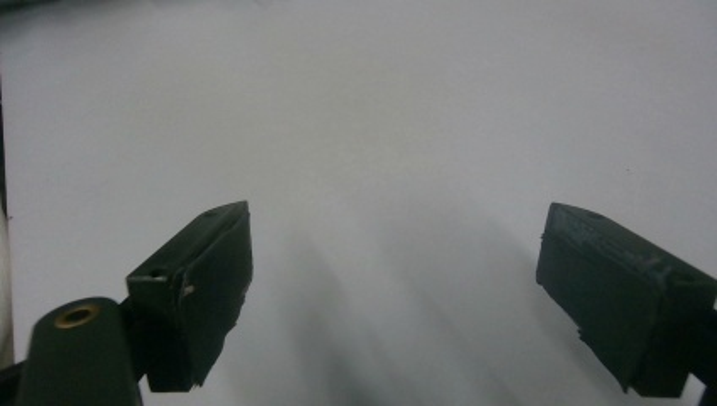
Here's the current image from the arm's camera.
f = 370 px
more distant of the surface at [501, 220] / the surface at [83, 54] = The surface at [83, 54]
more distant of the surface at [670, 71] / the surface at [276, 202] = The surface at [670, 71]
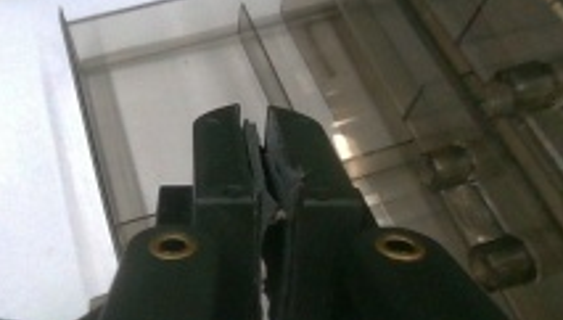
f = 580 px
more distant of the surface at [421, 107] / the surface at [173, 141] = The surface at [173, 141]
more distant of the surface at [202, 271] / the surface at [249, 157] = The surface at [249, 157]
